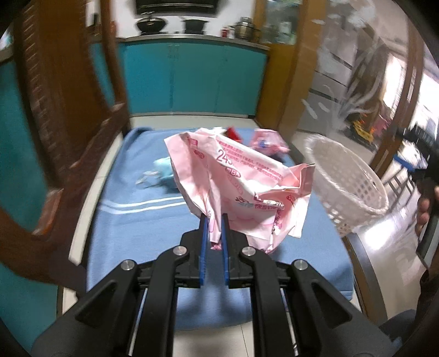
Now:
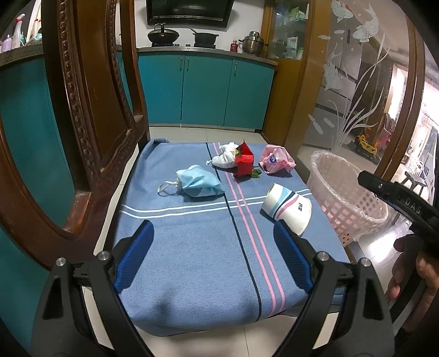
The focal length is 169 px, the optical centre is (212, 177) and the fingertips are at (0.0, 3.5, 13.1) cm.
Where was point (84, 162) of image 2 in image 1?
[52, 158]
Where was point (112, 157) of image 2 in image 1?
[85, 149]
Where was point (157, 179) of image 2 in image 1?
[138, 170]
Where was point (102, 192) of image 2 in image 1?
[74, 188]
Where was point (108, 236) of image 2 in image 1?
[88, 234]
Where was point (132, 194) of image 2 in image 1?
[112, 187]
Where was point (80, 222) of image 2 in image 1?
[50, 222]
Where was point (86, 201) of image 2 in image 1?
[57, 198]
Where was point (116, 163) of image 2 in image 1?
[91, 155]
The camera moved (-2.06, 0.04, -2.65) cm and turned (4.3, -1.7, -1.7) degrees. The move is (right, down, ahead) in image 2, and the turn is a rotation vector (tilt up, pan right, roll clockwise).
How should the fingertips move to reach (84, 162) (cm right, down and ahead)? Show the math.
Match in image 1: (52, 158)
Lens distortion: too large to triangulate
Depth ≈ 14.9 cm
Right of the camera ≈ -14.5 cm
Down from the camera ≈ -1.7 cm
Offset = (right, down, depth) - fingertips = (-14.5, -1.7, 14.9) - (0.0, 3.5, 13.1) = (-14.5, -5.2, 1.8) cm
Between the fingers? no
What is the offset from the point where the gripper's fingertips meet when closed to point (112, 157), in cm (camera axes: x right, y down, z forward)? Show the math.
Match in image 1: (85, 149)
Lens distortion: too large to triangulate
Depth ≈ 22.1 cm
Right of the camera ≈ -15.2 cm
Down from the camera ≈ -3.0 cm
Offset = (right, down, depth) - fingertips = (-15.2, -3.0, 22.1) - (0.0, 3.5, 13.1) = (-15.2, -6.5, 9.0) cm
Between the fingers? no
